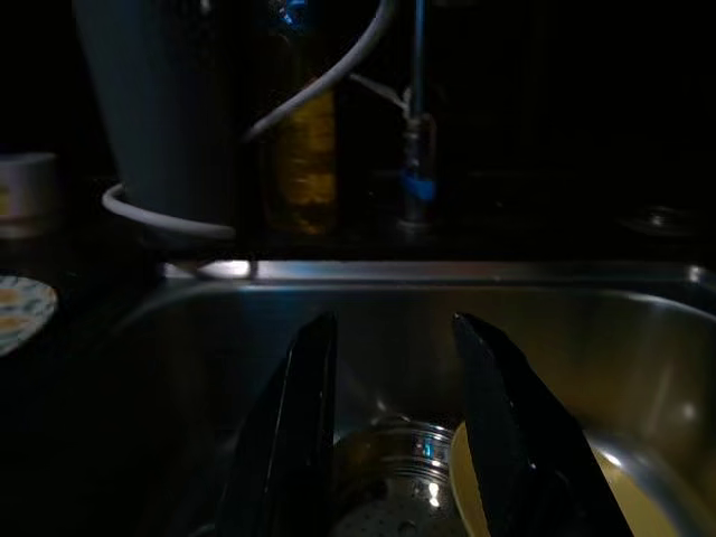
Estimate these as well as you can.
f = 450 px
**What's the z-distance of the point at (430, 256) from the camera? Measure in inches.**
17.2 inches

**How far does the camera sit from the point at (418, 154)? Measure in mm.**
413 millimetres

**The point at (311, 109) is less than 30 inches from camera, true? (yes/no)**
Yes

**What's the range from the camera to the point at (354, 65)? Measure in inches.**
13.6 inches

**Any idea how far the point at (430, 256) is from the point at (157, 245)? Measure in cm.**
26.7 centimetres

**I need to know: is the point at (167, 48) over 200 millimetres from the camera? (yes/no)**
Yes

